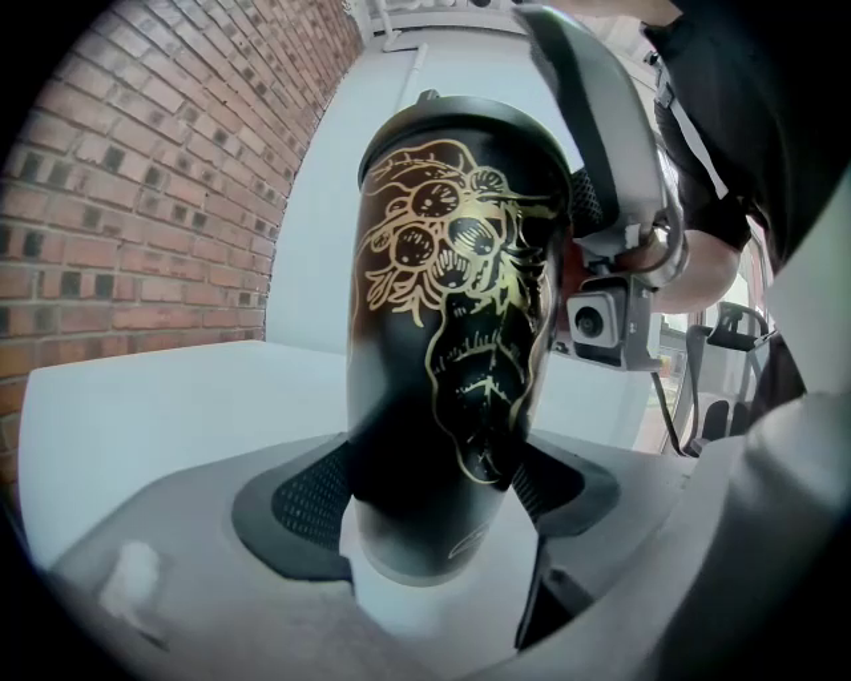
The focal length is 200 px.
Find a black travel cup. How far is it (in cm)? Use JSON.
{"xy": [462, 224], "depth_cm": 5.8}
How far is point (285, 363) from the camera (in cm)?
38.2
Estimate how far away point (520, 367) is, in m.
0.07
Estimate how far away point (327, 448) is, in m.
0.08
